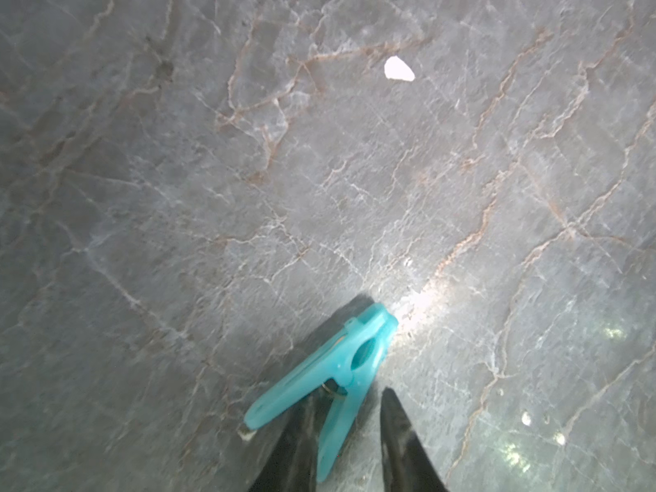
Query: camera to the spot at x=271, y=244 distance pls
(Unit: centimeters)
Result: Depth: 9.5 centimeters.
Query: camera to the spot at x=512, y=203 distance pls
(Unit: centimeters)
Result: Depth: 11.1 centimeters.
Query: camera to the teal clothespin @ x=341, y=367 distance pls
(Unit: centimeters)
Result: Depth: 8.9 centimeters.
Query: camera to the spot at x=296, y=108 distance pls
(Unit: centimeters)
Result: Depth: 9.6 centimeters.
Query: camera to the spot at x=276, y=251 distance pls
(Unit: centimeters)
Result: Depth: 9.6 centimeters.
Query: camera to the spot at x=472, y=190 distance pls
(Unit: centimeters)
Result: Depth: 10.8 centimeters.
